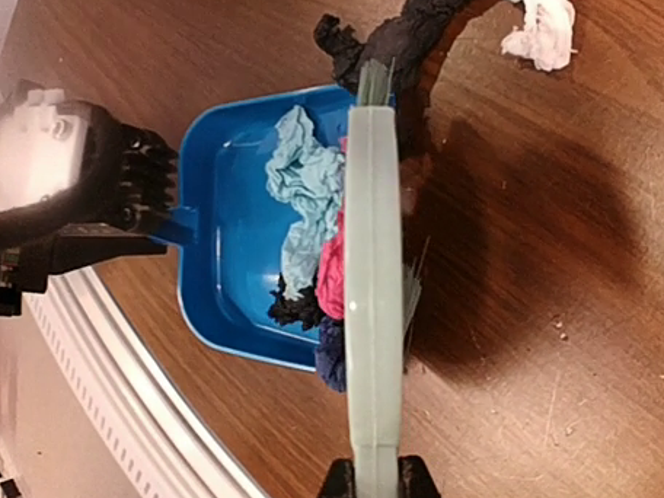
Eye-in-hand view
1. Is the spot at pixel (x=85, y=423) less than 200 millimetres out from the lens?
No.
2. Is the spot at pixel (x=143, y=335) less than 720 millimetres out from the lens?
Yes.
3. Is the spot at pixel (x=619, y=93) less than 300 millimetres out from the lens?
Yes.
